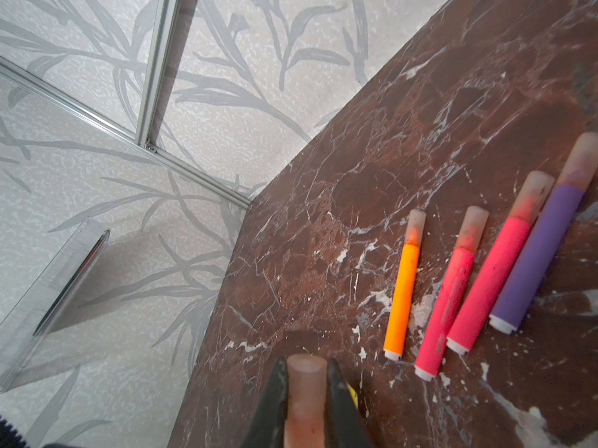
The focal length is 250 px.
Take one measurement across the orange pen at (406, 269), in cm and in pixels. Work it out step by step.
Physical size: about 13.5 cm
Opposite edges: (391, 359), (417, 209)
Size in pixels = sqrt((417 - 391)^2 + (359 - 209)^2) = 152 px
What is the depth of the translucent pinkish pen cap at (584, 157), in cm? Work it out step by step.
Physical size: about 3.6 cm
Opposite edges: (571, 184), (597, 133)
Size in pixels = sqrt((597 - 571)^2 + (184 - 133)^2) = 57 px
Depth = focal length * physical size / size in pixels = 250 * 3.6 / 57 = 15.8 cm
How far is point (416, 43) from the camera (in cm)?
42.5
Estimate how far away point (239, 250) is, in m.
0.784
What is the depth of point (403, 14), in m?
0.456
